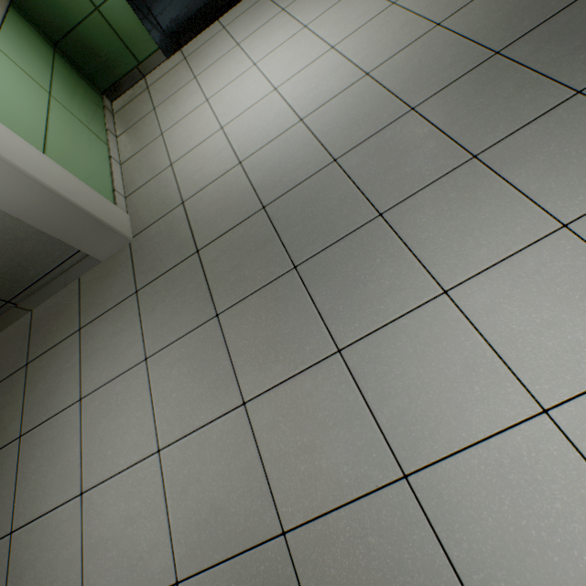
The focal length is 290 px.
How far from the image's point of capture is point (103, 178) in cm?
232

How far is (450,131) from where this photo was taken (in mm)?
1495

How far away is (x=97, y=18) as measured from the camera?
2.82m

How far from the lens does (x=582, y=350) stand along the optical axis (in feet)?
3.19

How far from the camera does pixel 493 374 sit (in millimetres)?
1038

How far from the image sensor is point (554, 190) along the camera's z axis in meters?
1.20

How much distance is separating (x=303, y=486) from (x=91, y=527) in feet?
3.62

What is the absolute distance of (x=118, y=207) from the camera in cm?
225

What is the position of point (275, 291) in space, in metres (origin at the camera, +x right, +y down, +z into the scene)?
(-0.09, -0.01, 1.52)

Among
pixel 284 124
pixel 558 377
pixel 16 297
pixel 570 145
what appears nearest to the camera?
pixel 558 377

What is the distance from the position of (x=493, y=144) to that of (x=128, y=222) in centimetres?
237

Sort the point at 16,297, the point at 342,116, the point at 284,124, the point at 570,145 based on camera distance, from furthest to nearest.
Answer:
the point at 16,297 > the point at 284,124 > the point at 342,116 > the point at 570,145

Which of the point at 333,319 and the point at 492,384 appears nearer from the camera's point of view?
the point at 492,384

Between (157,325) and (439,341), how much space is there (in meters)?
1.51

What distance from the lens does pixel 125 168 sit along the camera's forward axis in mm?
2637

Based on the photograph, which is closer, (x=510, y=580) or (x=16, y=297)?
(x=510, y=580)

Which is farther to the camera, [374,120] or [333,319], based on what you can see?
[374,120]

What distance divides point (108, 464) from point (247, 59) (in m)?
3.16

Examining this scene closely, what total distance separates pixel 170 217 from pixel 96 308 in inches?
31.8

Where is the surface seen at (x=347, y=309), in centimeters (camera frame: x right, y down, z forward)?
(25, 8, 133)

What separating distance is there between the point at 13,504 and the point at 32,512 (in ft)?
0.61

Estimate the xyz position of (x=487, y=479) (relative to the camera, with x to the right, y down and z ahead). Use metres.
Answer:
(0.62, 0.60, 0.94)

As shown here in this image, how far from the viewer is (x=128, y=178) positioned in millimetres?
2549
